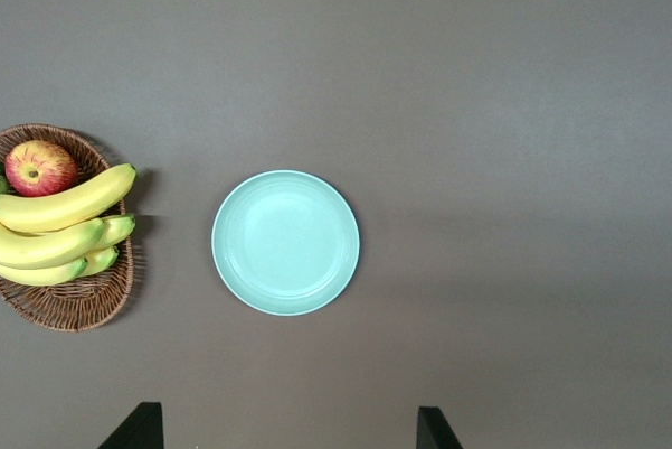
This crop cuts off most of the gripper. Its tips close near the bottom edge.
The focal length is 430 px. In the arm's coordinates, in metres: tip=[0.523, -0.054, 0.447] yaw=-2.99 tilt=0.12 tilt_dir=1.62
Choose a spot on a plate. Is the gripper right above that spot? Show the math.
Plate: pixel (286, 241)
Where the gripper would land: (313, 246)
Gap right in the image: about -0.037 m
Gap up in the image: about 0.007 m
Image right, in the arm's axes = (cos(yaw), sin(yaw)) = (cos(-2.99), sin(-2.99)) = (-0.989, -0.151)
Image up, in the arm's axes = (-sin(yaw), cos(yaw)) = (0.151, -0.989)
Move = gap right * image right + gap up * image up = -0.037 * (-0.989, -0.151) + 0.007 * (0.151, -0.989) = (0.038, -0.001) m
Target = tip + move = (0.523, -0.054) + (0.038, -0.001) = (0.561, -0.055) m
Distance to move = sqrt(0.038^2 + (-0.001)^2) = 0.038 m
Lined up (within 0.02 m)? 0.038 >= 0.02, so no
